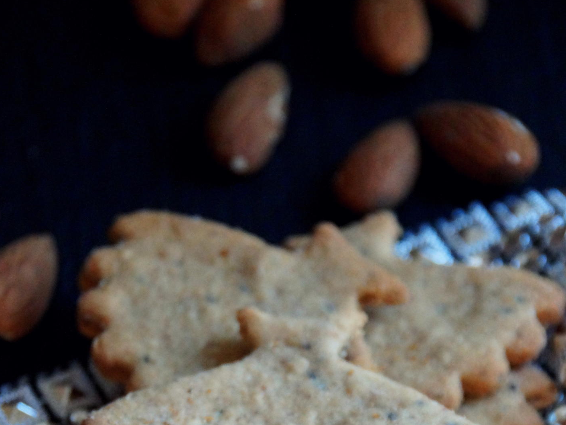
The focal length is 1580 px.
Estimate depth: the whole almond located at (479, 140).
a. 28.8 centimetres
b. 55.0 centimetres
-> a
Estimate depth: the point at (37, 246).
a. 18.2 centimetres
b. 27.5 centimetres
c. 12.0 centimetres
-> b
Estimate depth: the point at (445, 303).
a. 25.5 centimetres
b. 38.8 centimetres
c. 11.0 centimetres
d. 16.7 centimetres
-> a
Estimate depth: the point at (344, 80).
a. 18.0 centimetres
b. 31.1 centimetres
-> b
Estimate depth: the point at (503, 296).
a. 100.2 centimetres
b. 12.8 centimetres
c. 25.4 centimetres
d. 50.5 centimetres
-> c
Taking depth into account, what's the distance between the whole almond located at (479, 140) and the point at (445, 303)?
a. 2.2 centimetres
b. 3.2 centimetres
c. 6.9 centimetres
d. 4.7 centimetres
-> d
